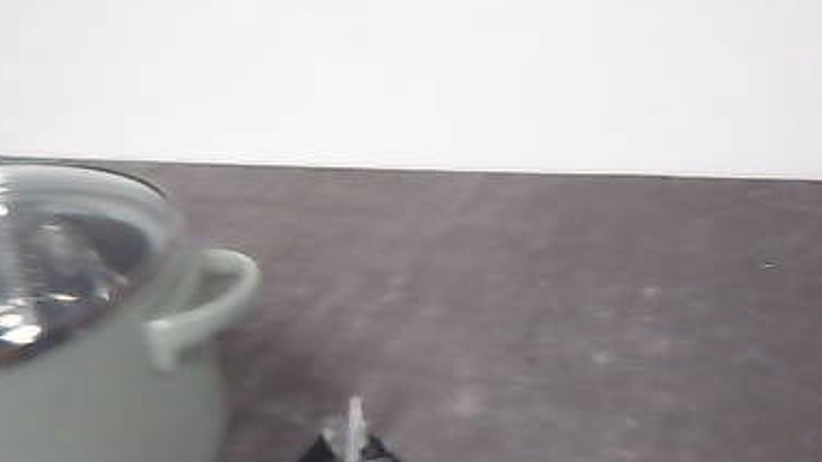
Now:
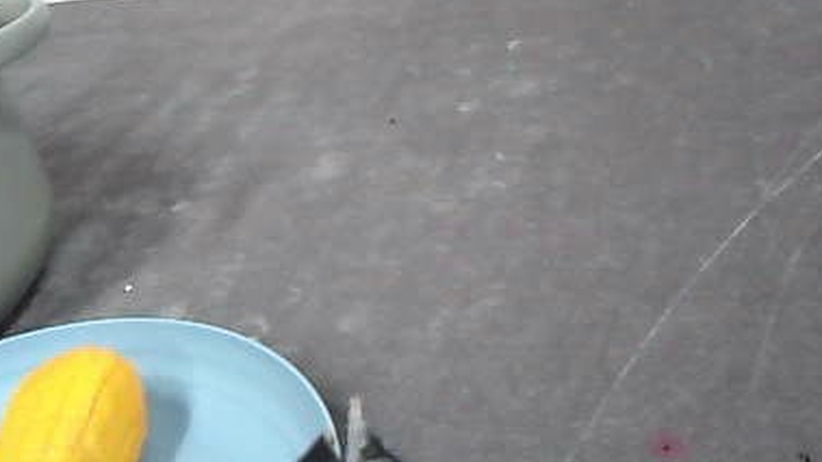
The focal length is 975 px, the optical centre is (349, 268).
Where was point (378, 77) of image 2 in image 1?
[519, 306]
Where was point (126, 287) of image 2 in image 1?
out of view
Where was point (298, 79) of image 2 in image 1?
[444, 294]
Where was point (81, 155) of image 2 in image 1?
[244, 345]
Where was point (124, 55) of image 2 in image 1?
[286, 237]
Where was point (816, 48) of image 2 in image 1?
out of view
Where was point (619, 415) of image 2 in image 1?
out of view
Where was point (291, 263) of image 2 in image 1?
out of view
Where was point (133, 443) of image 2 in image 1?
out of view
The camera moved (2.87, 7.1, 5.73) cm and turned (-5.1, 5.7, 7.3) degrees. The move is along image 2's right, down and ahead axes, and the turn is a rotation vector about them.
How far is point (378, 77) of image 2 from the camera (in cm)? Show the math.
Same point in image 1: (519, 306)
Lens distortion: small
With the camera's turn undone = (519, 306) rotated by (5.1, -5.7, -7.3) degrees = (419, 204)
Parallax in y = 204 - 77 = 127 px
Pixels from centre = 204 - 268 = -64 px
Depth = (focal length × move down - pixels from centre × move ahead) / parallax = (975 × 7.1 - (-64) × 5.73) / 127 = (6922.5 - (-366.72)) / 127 = 7289.22 / 127 = 57.4 cm
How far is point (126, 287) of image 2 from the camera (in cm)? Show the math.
Same point in image 1: out of view, so can't triangulate
Estimated depth ≈ 42.7 cm
